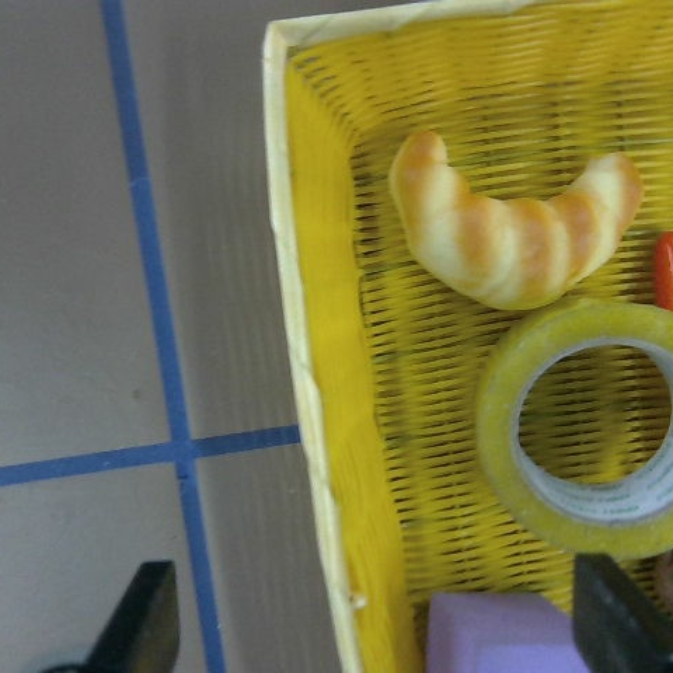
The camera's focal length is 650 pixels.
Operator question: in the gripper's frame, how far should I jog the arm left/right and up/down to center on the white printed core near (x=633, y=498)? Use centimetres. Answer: 12.9 cm right and 3.1 cm down
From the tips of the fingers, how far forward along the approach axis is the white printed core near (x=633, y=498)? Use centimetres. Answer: 13.3 cm
